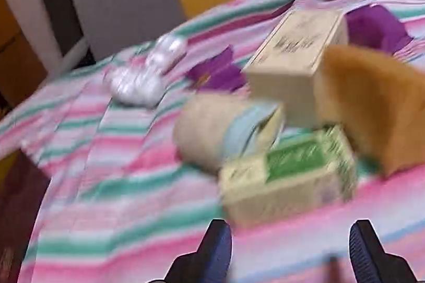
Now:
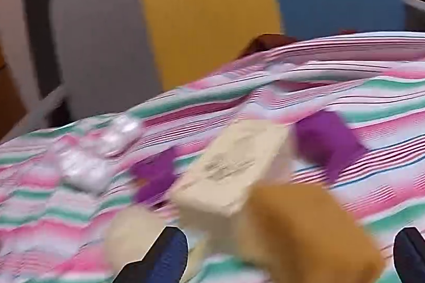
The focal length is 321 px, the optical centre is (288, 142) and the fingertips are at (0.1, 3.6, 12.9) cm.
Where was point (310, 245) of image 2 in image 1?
[394, 78]
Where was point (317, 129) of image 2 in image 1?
[367, 16]
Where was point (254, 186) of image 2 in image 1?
[327, 49]
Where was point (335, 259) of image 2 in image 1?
[420, 86]
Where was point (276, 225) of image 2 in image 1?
[356, 73]
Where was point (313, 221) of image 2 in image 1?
[389, 66]
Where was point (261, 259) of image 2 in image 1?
[338, 118]
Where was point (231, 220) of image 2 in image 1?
[311, 79]
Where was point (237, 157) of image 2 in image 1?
[304, 35]
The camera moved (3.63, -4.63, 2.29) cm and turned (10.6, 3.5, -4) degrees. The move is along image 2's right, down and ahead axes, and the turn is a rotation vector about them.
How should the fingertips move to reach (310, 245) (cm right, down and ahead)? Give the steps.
In image 1: (394, 78)
Lens distortion: small
Without the rotation = (394, 78) rotated by (-10.6, -3.5, 4) degrees = (373, 145)
Shift in y = 145 - 245 = -100 px
Pixels from centre = 145 - 142 = 3 px
Depth = (focal length × move down - pixels from centre × move ahead) / shift = (321 × (-4.63) - 3 × 2.29) / (-100) = (-1486.23 - 6.87) / (-100) = -1493.1 / (-100) = 14.9 cm
Right of the camera ≈ 1.1 cm
Down from the camera ≈ 5.0 cm
Offset = (right, down, depth) - fingertips = (1.1, 5.0, 14.9) - (0.1, 3.6, 12.9) = (1.0, 1.4, 2.0) cm
Between the fingers? no
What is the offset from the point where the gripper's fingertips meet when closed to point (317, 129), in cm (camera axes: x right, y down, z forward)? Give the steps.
In image 1: (367, 16)
Lens distortion: too large to triangulate
Estimated depth ≈ 26.4 cm
Right of the camera = (x - centre x) × depth / focal length = (317 - 288) × 26.4 / 321 = 2.4 cm
Down from the camera = (y - centre y) × depth / focal length = (129 - 142) × 26.4 / 321 = -1.1 cm
Offset = (right, down, depth) - fingertips = (2.4, -1.1, 26.4) - (0.1, 3.6, 12.9) = (2.3, -4.7, 13.5) cm
Between the fingers? no
